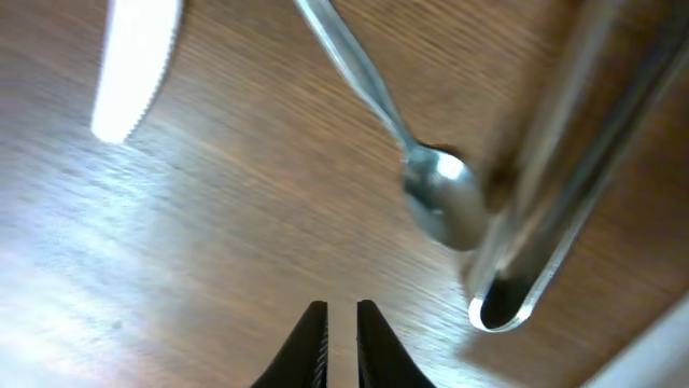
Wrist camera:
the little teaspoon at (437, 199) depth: 14.3 cm
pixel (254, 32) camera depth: 12.6 cm
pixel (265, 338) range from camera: 18.6 cm
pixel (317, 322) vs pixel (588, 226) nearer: Pixel (317, 322)
